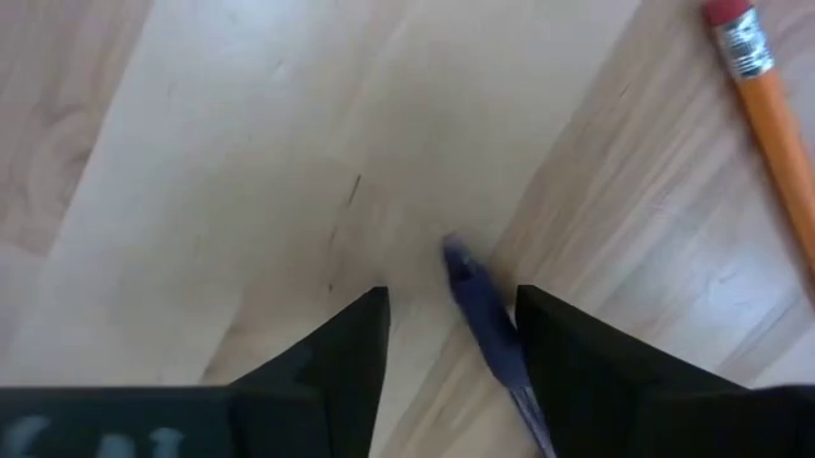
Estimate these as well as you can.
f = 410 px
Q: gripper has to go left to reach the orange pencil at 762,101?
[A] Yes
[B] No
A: B
